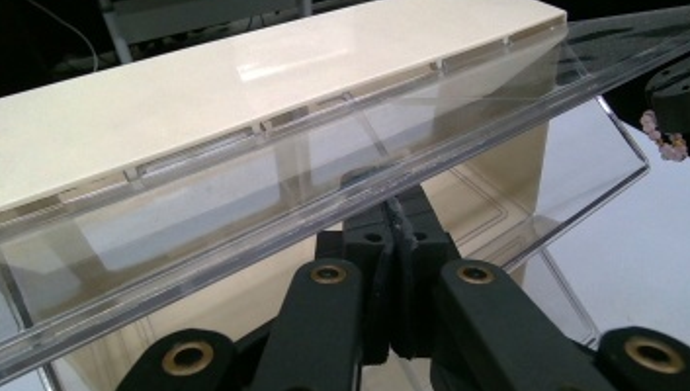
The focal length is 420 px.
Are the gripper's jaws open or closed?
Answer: Closed or nearly closed
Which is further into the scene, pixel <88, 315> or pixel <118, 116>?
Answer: Pixel <118, 116> is more distant.
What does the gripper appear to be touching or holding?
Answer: It appears to be at the edge of a clear plastic panel on a cream box.
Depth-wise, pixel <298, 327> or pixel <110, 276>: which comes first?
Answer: Pixel <298, 327> is closer to the camera.
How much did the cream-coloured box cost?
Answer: I can't tell the box's price from this photo.
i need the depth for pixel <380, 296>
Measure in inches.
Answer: Roughly 3.2 inches from the viewpoint.
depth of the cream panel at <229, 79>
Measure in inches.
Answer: It's about 6.7 inches away.
